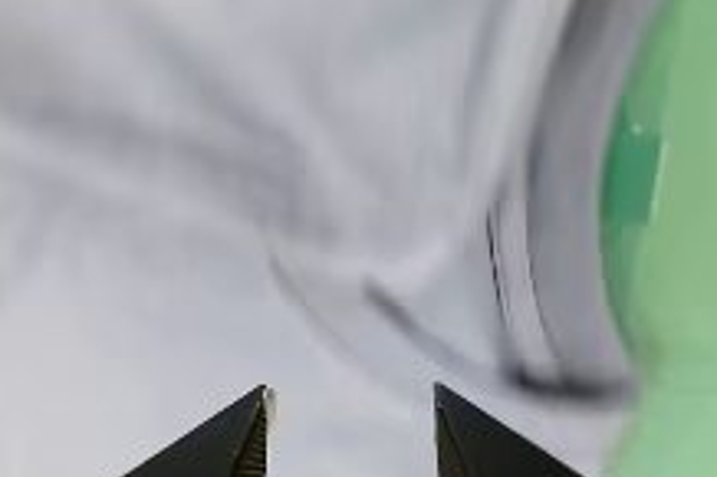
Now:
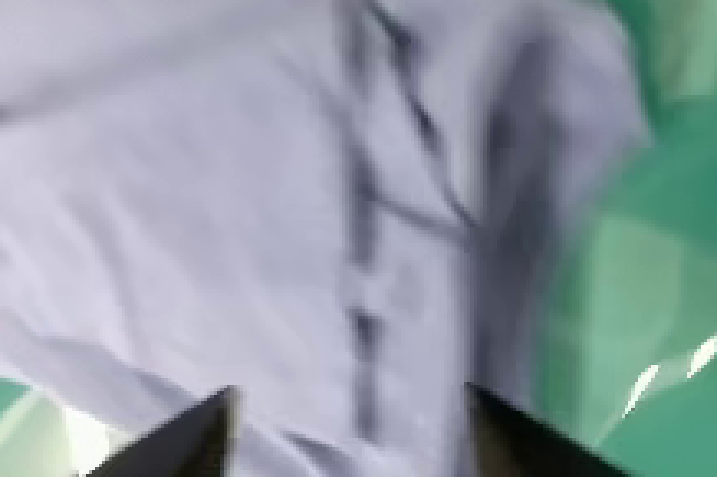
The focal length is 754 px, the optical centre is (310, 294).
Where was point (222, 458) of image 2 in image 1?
on the gripper
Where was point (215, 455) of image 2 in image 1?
on the gripper
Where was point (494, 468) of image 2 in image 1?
on the gripper
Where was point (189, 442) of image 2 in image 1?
on the gripper
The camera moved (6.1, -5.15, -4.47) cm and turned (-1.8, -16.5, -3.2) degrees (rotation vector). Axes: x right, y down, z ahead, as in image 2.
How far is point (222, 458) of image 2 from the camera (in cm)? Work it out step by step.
Same point in image 1: it moves with the camera, so can't triangulate
Depth ≈ 15.0 cm
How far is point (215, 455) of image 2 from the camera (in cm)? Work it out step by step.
Same point in image 1: it moves with the camera, so can't triangulate
Depth ≈ 14.4 cm
